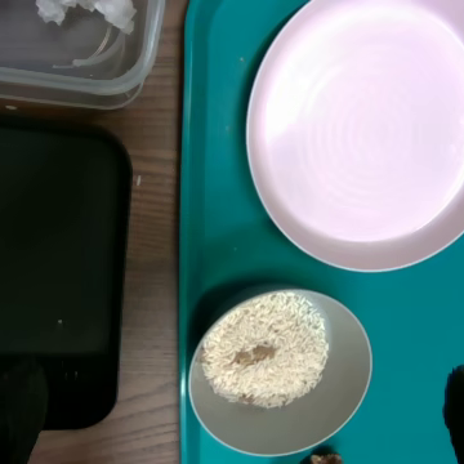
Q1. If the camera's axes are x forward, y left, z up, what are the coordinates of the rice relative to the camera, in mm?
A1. (288, -12, -82)

